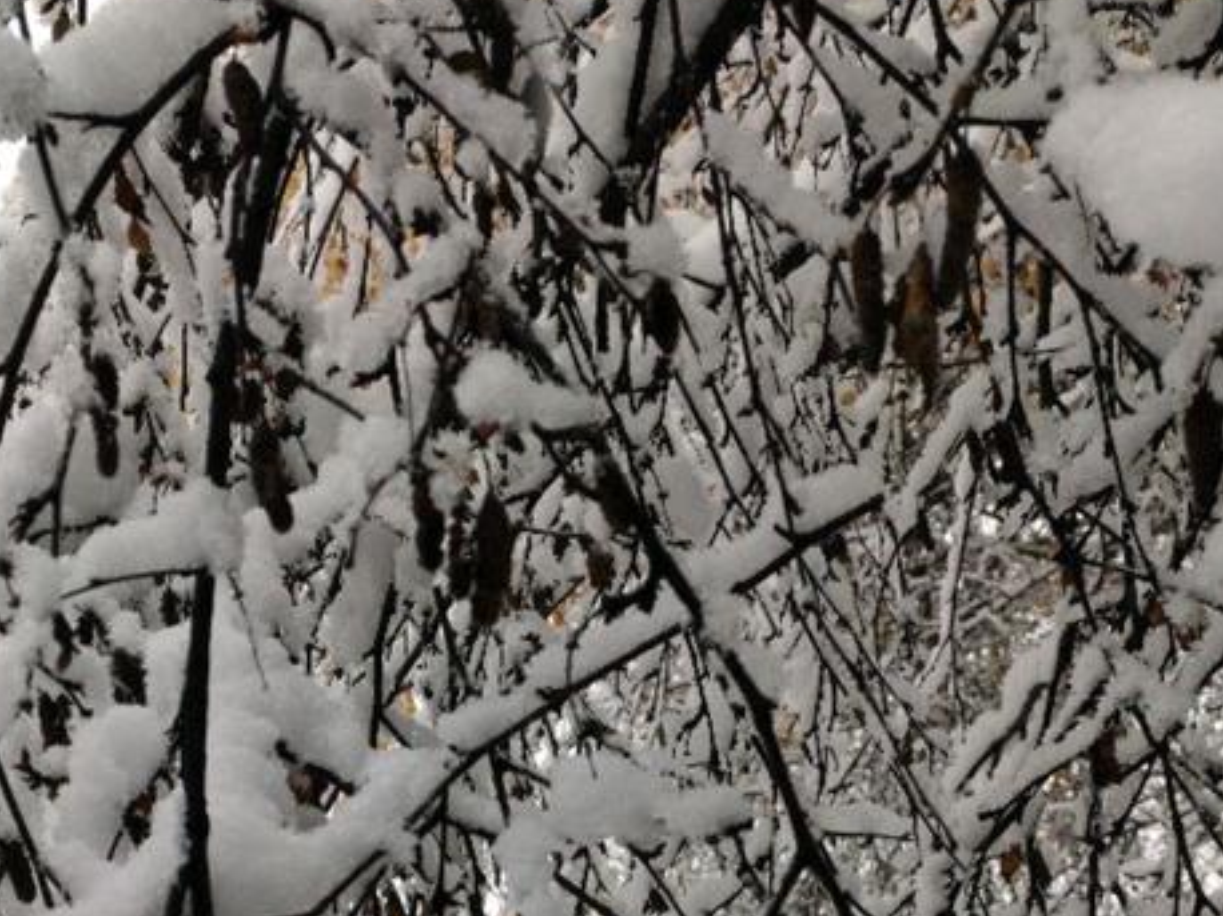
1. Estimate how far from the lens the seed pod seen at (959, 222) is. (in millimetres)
439 millimetres
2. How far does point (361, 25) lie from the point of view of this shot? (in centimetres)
48.0 centimetres
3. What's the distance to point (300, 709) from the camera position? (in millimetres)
603 millimetres
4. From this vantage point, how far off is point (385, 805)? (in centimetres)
55.5 centimetres
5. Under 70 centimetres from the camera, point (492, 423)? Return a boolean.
true
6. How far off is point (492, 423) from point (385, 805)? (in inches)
5.2 inches
